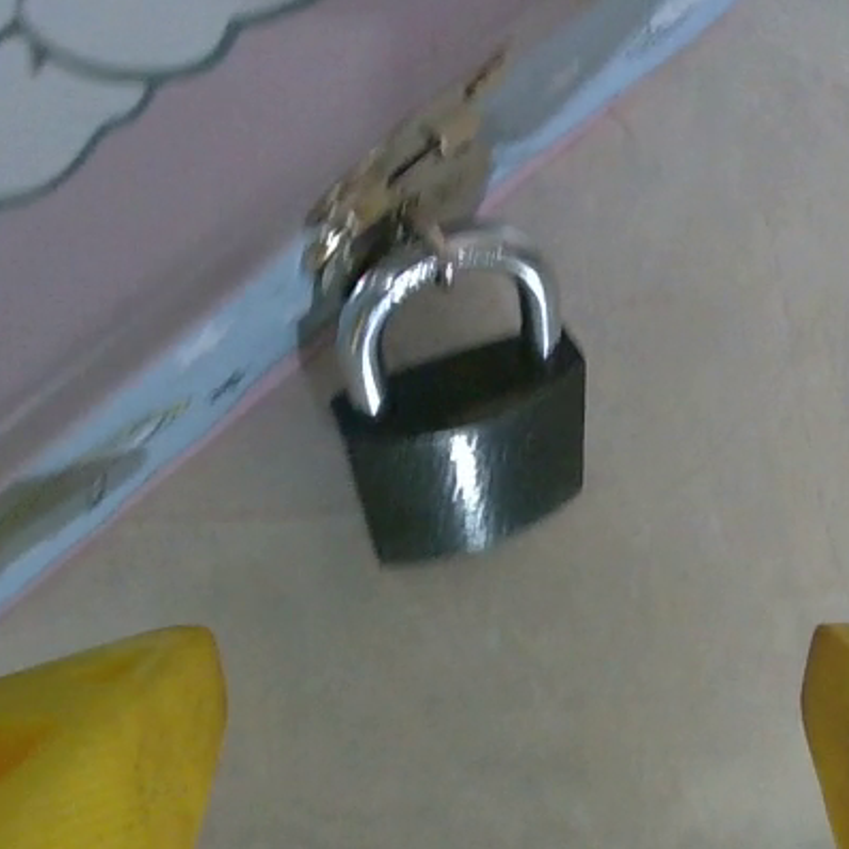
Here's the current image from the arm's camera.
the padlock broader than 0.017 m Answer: Yes
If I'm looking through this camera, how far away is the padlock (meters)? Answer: 0.101
